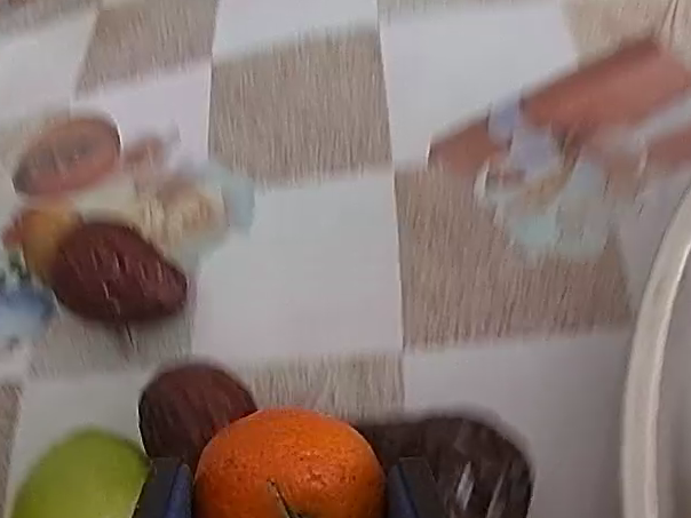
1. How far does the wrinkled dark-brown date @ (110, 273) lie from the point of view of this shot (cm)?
around 20.6 centimetres
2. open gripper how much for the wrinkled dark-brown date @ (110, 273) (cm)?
around 3.0 centimetres
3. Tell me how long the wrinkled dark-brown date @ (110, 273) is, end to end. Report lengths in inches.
around 1.7 inches
